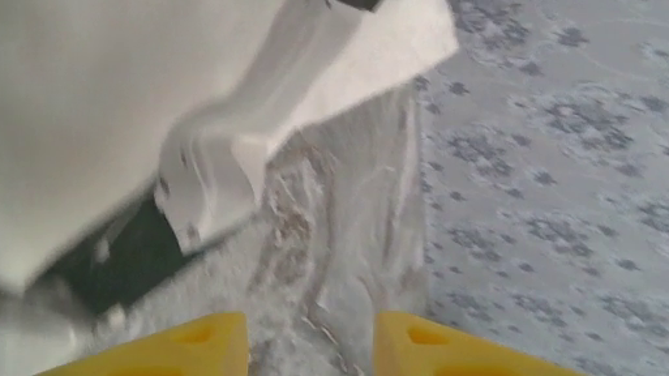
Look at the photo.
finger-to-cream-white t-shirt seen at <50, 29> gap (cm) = 7.7
